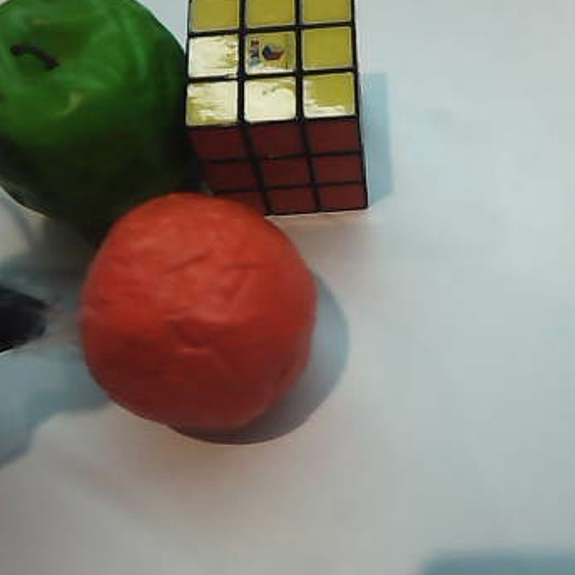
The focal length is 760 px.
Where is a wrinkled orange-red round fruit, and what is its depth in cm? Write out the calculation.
Pixel: (199, 293)
Edge pixels: (175, 425), (220, 199)
Size in the image = √((220 - 175)² + (425 - 199)²) = 230 px
True size ≈ 6.9 cm
Depth = focal length · true size / size in the image = 760 · 6.9 / 230 = 22.8 cm
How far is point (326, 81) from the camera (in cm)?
24.6
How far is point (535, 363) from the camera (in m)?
0.266
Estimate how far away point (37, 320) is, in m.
0.218
